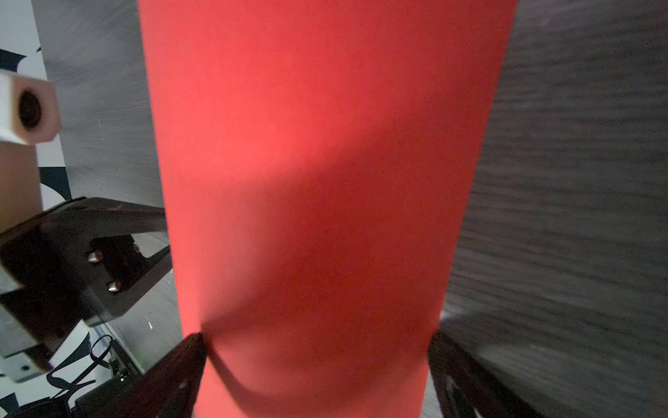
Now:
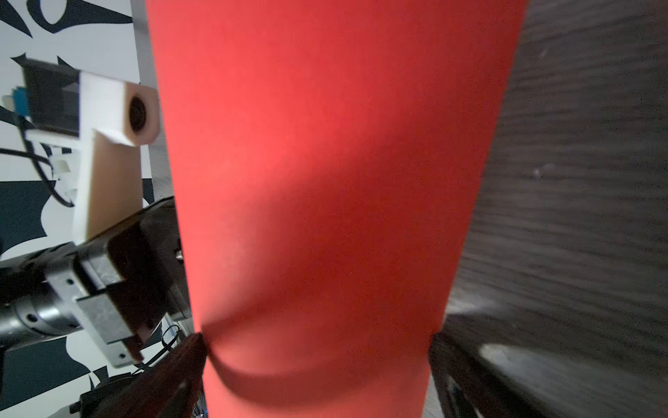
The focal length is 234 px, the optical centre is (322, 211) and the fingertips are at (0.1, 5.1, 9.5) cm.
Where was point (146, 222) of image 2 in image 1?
[47, 225]
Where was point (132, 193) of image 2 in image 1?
[26, 196]
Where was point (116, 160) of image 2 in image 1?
[5, 159]
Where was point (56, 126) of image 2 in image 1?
out of view
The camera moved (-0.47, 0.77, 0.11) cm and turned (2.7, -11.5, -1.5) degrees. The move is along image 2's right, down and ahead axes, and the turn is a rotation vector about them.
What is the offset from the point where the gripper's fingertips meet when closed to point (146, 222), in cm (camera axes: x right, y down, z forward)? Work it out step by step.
Same point in image 1: (47, 225)
Lens distortion: small
Corrected for the turn = (47, 225) rotated by (-2.7, 11.5, 1.5) degrees = (138, 227)
Disparity in x = 138 - 146 = -8 px, too small to triangulate
Estimated depth ~ 13.1 cm
Right of the camera = (x - centre x) * depth / focal length = (146 - 322) * 13.1 / 234 = -9.9 cm
Down from the camera = (y - centre y) * depth / focal length = (222 - 211) * 13.1 / 234 = 0.6 cm
From the fingertips = (right, down, depth) - fingertips = (-9.9, 0.6, 13.1) - (0.1, 5.1, 9.5) = (-10.0, -4.5, 3.6) cm
Between the fingers? no
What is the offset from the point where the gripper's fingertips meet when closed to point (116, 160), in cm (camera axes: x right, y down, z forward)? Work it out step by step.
Same point in image 1: (5, 159)
Lens distortion: small
Corrected for the turn = (5, 159) rotated by (-2.7, 11.5, 1.5) degrees = (114, 174)
Disparity in y = 174 - 160 = 14 px
Pixels from centre = 174 - 211 = -37 px
Depth = (focal length * move down - pixels from centre * move ahead) / disparity = (234 * 0.77 - (-37) * 0.11) / 14 = (180.18 - (-4.07)) / 14 = 184.25 / 14 = 13.2 cm
Right of the camera ~ -11.6 cm
Down from the camera ~ -2.7 cm
From the fingertips = (right, down, depth) - fingertips = (-11.6, -2.7, 13.2) - (0.1, 5.1, 9.5) = (-11.7, -7.8, 3.7) cm
Between the fingers? no
